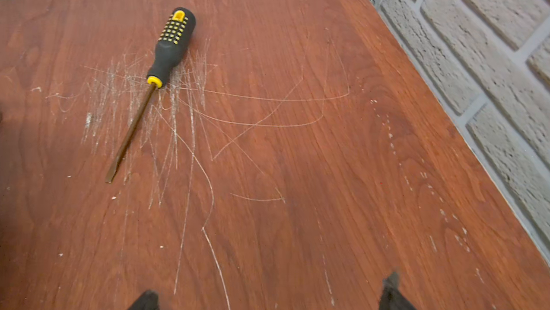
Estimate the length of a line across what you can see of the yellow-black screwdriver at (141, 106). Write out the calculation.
Real size ≈ 18.2 cm
Opposite edges: (105, 181), (189, 10)
Apparent size = √((189 - 105)² + (181 - 10)²) = 191 px
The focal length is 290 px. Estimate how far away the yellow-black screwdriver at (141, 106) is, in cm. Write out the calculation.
Depth = focal length × real size / apparent size = 290 × 18.2 / 191 = 27.6 cm
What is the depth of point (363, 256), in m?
0.214
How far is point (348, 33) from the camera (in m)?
0.347
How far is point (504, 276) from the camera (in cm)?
21.6
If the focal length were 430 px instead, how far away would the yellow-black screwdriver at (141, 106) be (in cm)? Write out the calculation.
Depth = focal length × real size / apparent size = 430 × 18.2 / 191 = 41.0 cm
